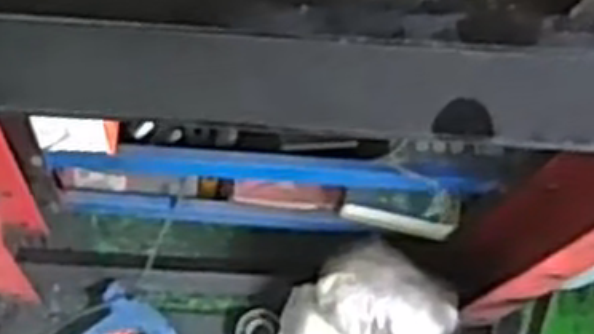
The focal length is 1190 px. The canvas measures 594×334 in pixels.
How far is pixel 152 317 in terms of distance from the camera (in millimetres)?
1453

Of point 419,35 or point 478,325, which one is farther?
point 478,325

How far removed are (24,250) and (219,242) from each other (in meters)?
0.24

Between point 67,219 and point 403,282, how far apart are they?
1.364ft

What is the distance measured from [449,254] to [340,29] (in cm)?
98.2

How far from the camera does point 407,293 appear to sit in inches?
53.55

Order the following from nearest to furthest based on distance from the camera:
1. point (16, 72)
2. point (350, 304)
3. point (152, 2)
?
1. point (152, 2)
2. point (16, 72)
3. point (350, 304)

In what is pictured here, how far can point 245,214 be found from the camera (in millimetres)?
1409

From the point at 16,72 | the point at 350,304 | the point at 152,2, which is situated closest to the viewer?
the point at 152,2

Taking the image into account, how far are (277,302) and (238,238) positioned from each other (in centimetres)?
9.2

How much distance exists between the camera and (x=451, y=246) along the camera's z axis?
4.549ft

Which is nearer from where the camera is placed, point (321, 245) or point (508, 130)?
point (508, 130)

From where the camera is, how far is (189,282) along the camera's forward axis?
57.65 inches

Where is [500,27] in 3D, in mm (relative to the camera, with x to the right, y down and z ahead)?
(72, -49, 437)

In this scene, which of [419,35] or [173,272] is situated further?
[173,272]

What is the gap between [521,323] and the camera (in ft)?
4.74

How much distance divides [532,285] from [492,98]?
67.2 centimetres

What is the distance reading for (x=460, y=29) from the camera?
0.43m

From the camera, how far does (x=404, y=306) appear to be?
4.445ft

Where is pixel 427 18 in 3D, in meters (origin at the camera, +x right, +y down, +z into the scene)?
(0.046, -0.052, 0.432)

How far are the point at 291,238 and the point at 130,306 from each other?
0.706 feet

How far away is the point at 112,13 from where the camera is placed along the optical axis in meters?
0.43

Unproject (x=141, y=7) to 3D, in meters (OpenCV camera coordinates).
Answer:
(-0.056, -0.057, 0.429)
